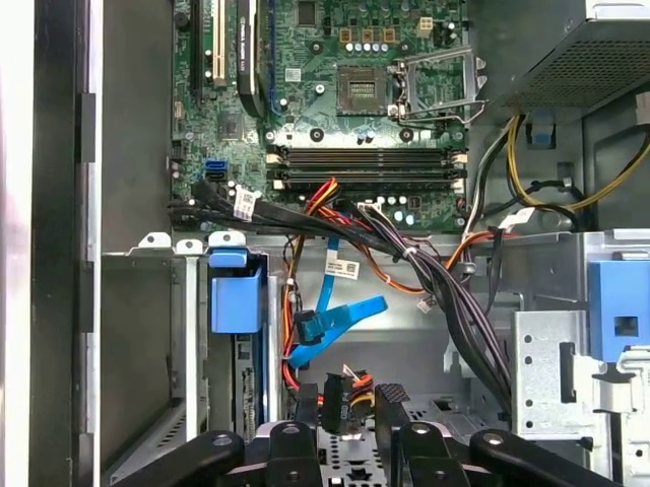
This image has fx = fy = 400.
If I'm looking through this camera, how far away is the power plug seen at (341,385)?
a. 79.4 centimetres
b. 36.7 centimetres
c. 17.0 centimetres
c
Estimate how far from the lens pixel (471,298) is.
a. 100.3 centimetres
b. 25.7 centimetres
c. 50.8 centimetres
b
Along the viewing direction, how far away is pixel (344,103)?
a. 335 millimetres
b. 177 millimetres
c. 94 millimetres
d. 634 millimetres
a
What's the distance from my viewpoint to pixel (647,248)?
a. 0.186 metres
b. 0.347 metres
a
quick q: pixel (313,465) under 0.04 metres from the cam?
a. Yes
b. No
b
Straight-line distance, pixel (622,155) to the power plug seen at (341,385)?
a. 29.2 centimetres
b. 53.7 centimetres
a
